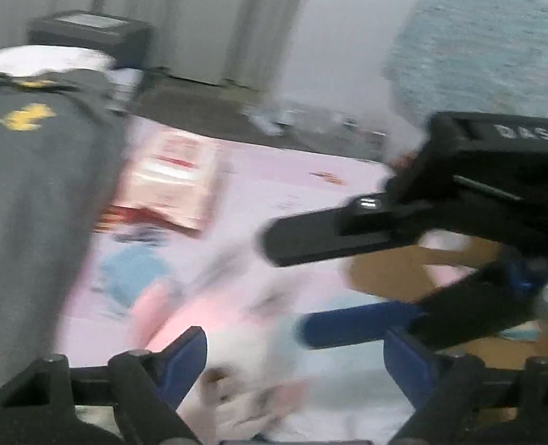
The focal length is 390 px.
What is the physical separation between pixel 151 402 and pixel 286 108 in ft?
7.061

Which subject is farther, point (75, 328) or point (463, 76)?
point (463, 76)

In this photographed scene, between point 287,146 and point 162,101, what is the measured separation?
717 mm

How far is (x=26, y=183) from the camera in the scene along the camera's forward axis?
0.331m

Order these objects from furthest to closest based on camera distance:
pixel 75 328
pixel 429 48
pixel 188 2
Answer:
pixel 188 2
pixel 429 48
pixel 75 328

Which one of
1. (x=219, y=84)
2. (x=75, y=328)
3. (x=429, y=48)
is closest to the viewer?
(x=75, y=328)

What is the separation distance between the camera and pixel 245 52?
2.205 meters

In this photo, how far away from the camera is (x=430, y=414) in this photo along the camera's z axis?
68 mm

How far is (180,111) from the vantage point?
1911 mm

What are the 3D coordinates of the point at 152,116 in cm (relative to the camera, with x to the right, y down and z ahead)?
(-58.8, -51.3, 179.5)

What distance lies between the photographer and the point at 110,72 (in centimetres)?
63.8

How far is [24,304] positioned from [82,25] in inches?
68.26

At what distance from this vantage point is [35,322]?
0.886 ft

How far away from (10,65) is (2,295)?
0.536m

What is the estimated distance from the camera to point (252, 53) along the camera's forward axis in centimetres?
220.9

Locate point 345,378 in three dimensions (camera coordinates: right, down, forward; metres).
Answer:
(0.049, 0.110, 0.258)

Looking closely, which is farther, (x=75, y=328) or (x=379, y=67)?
(x=379, y=67)

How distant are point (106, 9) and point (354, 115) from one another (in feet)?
5.241

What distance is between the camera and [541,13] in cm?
101.4

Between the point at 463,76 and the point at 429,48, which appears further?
the point at 429,48

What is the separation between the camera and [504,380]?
0.079m

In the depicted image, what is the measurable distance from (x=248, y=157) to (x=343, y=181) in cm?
17.2

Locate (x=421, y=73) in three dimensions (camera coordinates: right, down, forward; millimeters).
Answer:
(695, -721, 1703)
